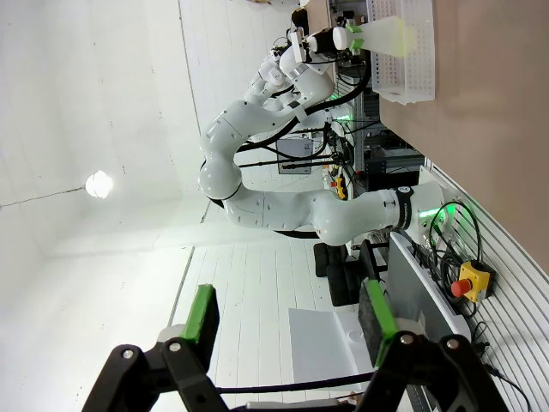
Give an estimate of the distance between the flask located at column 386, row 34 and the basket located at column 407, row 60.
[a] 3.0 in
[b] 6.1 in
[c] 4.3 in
[c] 4.3 in
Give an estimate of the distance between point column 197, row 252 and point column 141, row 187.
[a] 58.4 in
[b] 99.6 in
[a] 58.4 in
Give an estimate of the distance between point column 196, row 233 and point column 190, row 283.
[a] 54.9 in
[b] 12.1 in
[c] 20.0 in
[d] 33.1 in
[d] 33.1 in
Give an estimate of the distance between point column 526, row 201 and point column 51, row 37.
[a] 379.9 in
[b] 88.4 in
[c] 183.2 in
[c] 183.2 in
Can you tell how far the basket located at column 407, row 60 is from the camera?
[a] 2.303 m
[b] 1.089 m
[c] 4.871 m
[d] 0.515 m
[d] 0.515 m
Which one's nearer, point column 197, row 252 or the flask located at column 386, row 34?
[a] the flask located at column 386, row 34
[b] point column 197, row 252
[a] the flask located at column 386, row 34
